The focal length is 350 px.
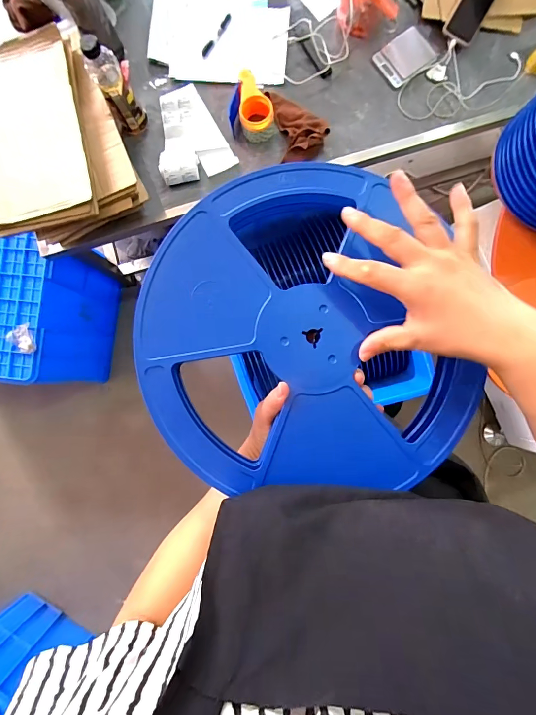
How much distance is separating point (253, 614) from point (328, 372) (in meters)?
0.193

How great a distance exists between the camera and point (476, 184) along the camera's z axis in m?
1.255

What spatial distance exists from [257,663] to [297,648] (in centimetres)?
2.3

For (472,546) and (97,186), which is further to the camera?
(97,186)

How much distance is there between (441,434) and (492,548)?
4.56 inches

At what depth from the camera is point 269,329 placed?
1.067 ft

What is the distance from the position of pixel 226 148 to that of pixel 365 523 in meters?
0.927

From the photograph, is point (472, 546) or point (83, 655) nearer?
point (472, 546)

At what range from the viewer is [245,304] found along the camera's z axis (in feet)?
1.071

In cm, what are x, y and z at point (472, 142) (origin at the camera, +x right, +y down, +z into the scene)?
(69.3, -72.8, 118.8)

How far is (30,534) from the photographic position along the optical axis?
4.538 feet

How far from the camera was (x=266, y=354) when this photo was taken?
32.6cm

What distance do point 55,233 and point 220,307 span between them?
0.716 metres

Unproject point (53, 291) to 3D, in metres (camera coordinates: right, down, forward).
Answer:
(-0.621, -0.192, 1.016)

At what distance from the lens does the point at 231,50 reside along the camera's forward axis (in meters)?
0.903

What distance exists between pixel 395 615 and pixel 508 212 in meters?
0.887

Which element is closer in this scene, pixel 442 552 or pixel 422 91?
pixel 442 552

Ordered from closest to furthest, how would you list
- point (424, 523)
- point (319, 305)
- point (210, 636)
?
point (210, 636) → point (424, 523) → point (319, 305)

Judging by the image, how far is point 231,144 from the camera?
0.903 metres

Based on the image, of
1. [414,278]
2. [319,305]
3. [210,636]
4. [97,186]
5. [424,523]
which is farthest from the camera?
[97,186]

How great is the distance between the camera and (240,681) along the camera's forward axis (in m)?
0.179

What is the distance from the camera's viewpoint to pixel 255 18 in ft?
2.950

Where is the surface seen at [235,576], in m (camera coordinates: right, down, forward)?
(-0.021, 0.140, 0.225)
